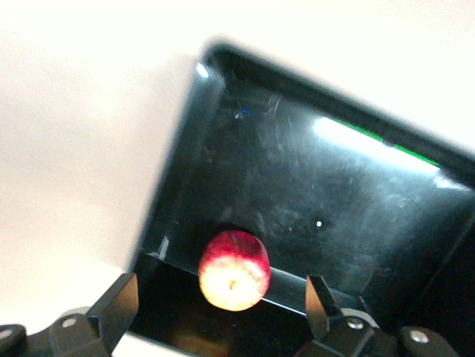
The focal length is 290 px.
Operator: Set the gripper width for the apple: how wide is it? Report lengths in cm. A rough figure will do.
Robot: It measures about 6 cm.
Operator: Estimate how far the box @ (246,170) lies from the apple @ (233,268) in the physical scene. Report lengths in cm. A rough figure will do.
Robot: 10 cm or so.
